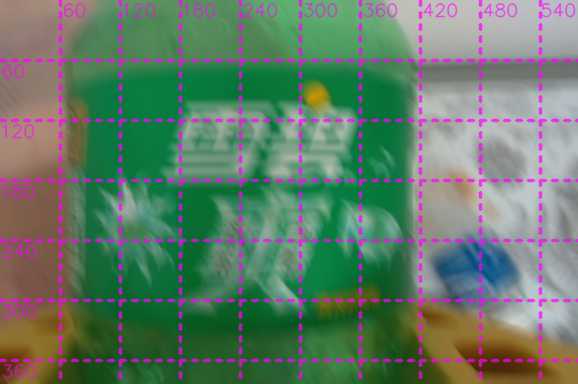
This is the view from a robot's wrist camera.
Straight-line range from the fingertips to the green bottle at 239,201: 4.4 cm.
